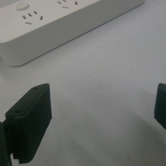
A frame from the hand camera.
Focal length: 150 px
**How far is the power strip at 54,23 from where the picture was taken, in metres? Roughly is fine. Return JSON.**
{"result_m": 0.15}

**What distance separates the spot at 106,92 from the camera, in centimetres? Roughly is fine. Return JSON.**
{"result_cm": 13}

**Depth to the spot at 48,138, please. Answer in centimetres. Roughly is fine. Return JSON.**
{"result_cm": 11}

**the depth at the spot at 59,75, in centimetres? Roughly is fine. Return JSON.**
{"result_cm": 15}

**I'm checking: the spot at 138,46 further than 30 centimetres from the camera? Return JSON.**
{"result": false}

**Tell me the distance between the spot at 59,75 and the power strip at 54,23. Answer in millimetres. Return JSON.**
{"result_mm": 51}

